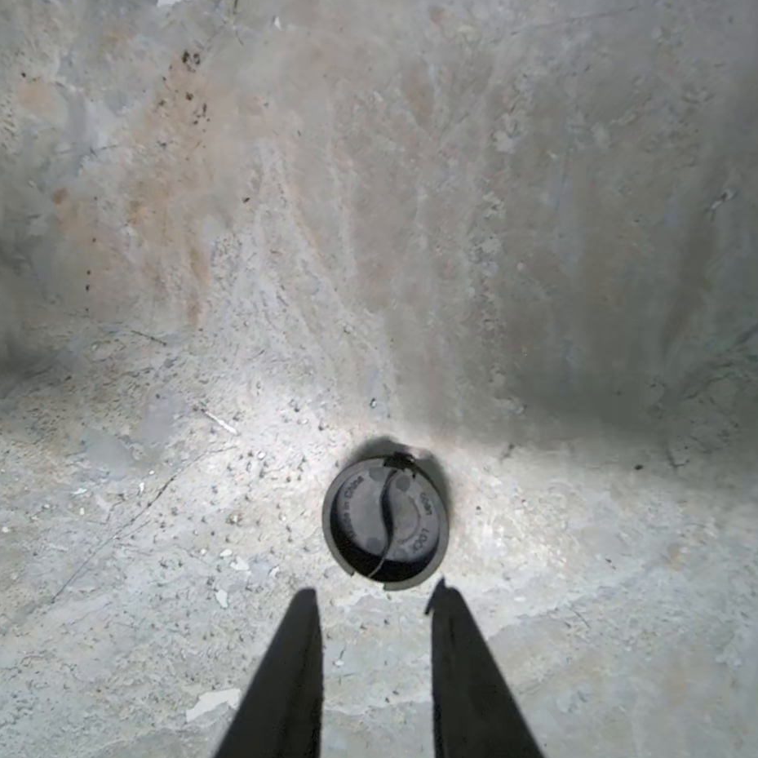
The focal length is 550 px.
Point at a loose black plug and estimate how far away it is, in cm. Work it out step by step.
Location: (387, 520)
Opposite edges: (363, 577), (414, 454)
Size in pixels = sqrt((414 - 363)^2 + (577 - 454)^2) = 133 px
Real size ≈ 3.8 cm
Distance = focal length * real size / size in pixels = 550 * 3.8 / 133 = 15.7 cm
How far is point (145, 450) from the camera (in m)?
0.176
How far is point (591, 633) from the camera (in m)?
0.157
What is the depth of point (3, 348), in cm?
18.1
